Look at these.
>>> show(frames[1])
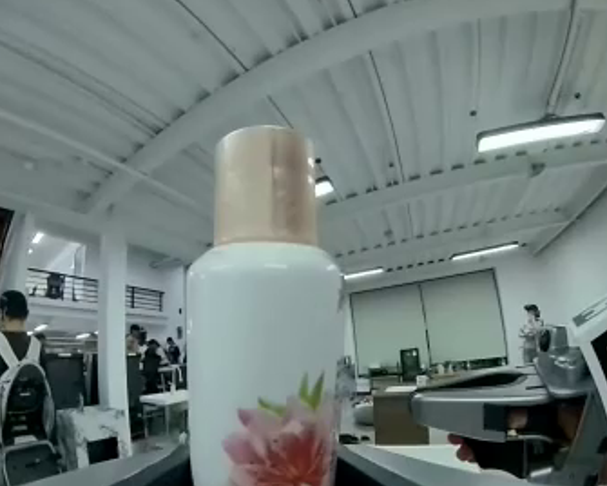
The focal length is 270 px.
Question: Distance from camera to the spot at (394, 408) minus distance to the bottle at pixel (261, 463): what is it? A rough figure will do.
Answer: 7ft

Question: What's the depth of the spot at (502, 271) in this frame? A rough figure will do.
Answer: 15ft

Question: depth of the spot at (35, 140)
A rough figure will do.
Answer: 5ft

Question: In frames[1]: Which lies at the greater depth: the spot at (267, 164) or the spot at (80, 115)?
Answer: the spot at (80, 115)

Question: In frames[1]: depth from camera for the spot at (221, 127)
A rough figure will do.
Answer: 7ft

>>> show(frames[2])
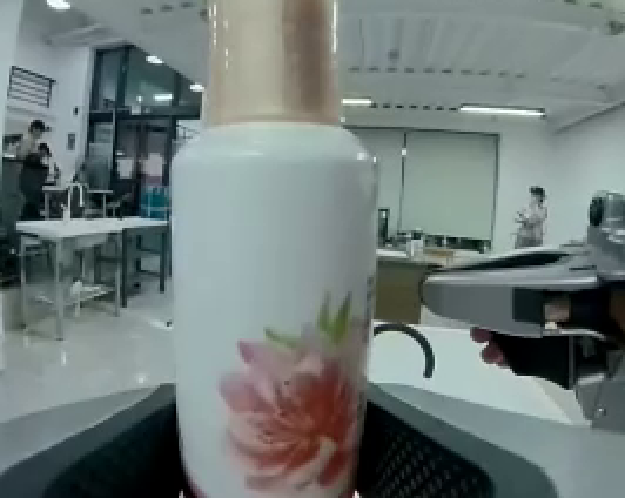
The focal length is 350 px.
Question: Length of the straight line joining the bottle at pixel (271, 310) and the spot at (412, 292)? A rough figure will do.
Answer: 8ft

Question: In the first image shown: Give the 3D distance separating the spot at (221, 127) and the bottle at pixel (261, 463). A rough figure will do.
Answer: 8ft

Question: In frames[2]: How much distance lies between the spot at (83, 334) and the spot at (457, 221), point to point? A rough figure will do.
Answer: 16ft

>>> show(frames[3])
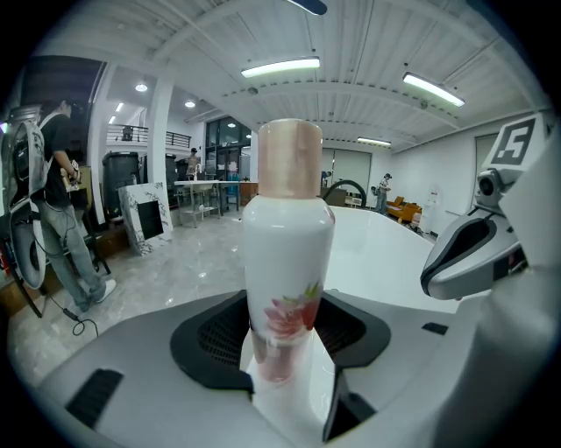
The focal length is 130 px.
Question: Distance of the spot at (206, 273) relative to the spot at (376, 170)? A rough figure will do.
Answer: 20ft

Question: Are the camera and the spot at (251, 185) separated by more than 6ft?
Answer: yes

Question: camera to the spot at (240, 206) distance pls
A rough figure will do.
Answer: 13ft

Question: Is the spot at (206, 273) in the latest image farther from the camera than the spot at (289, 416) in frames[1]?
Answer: yes

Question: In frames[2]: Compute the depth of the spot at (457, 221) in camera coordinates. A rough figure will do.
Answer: 17ft

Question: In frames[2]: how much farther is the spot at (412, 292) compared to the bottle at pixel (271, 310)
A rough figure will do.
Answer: 8ft

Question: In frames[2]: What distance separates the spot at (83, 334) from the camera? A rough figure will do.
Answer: 7ft

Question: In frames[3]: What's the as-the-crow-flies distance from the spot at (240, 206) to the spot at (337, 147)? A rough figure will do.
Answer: 14ft

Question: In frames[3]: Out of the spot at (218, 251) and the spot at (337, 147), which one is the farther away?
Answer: the spot at (337, 147)

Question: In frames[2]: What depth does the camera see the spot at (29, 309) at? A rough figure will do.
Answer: 7ft

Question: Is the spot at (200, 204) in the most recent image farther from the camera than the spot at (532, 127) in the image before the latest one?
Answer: no

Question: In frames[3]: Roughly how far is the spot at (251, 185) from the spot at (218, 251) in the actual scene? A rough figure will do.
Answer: 10ft

